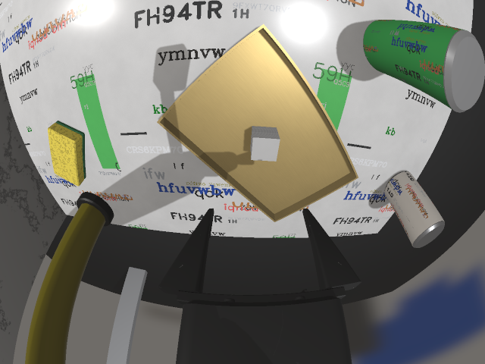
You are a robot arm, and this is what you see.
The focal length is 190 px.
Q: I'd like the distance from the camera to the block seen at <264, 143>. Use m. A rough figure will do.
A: 0.20
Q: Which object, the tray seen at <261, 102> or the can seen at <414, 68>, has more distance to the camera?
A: tray
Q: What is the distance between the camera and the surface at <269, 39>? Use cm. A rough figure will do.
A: 15
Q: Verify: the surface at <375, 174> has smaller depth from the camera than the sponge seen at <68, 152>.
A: no
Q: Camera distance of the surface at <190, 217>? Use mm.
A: 338
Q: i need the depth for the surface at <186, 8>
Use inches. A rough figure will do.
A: 5
